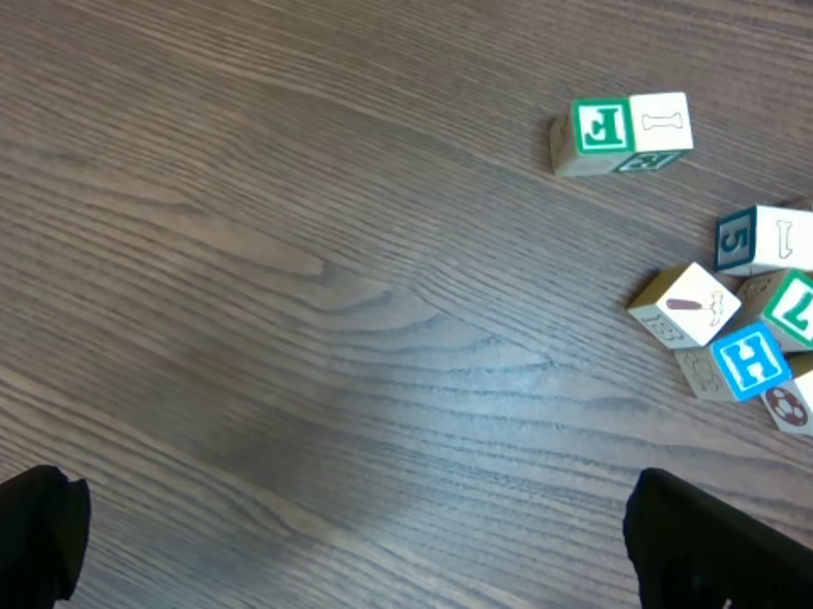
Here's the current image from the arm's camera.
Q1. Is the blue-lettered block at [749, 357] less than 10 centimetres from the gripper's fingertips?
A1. No

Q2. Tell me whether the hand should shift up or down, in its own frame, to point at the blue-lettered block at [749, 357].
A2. Down

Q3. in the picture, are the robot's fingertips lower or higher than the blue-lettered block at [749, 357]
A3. Lower

